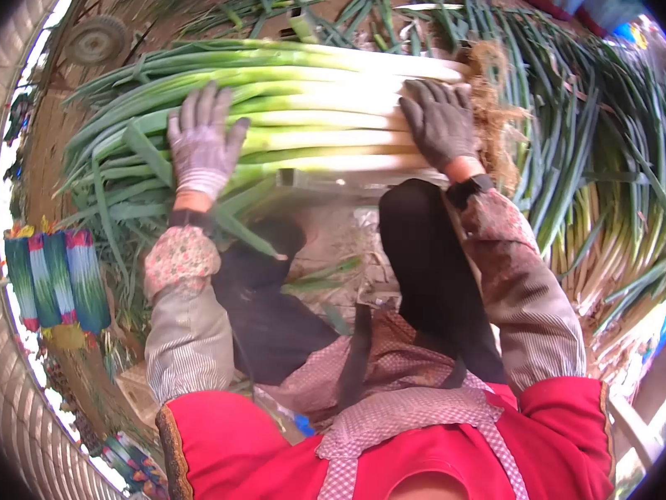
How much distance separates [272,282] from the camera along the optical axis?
451 millimetres

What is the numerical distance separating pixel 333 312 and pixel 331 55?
27.80 inches

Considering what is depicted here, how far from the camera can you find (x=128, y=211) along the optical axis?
13.90 inches

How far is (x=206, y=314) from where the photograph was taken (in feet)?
0.90

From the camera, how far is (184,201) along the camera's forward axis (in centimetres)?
29.2

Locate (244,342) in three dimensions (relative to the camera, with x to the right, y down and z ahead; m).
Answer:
(-0.125, 0.133, 0.333)

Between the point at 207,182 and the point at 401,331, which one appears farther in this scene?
the point at 401,331

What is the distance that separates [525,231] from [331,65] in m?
0.38

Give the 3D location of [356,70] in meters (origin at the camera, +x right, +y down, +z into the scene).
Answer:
(0.039, -0.298, 0.349)

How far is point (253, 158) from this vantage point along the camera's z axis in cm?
37.8

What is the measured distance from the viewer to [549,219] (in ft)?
1.70

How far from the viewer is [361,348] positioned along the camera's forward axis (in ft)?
1.31

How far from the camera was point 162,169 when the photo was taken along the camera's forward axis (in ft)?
1.00

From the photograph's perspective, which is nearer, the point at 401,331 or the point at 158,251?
the point at 158,251

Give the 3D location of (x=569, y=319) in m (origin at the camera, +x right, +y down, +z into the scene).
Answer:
(0.242, 0.075, 0.169)

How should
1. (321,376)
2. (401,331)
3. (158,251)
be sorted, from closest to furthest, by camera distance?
1. (158,251)
2. (321,376)
3. (401,331)

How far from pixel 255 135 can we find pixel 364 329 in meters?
0.36

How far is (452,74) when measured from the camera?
1.091ft

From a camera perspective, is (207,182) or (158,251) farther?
(207,182)

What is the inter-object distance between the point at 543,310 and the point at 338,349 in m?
0.30

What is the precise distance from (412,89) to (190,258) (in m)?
0.38

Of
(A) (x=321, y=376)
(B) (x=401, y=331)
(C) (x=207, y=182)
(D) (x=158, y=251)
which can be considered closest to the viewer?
(D) (x=158, y=251)

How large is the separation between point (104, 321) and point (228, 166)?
1.80 meters
